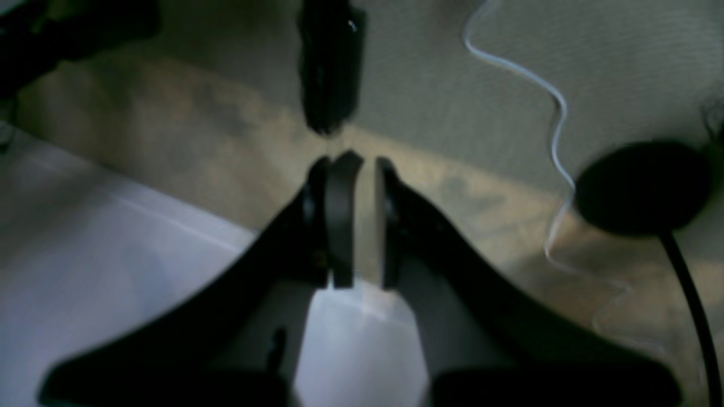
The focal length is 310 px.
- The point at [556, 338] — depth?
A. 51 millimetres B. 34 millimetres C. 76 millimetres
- A.
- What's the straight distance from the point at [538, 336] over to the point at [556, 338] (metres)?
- 0.003 metres
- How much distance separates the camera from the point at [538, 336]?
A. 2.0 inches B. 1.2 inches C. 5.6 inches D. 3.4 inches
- A.
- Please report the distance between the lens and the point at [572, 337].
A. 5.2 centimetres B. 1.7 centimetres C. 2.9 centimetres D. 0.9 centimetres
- A.
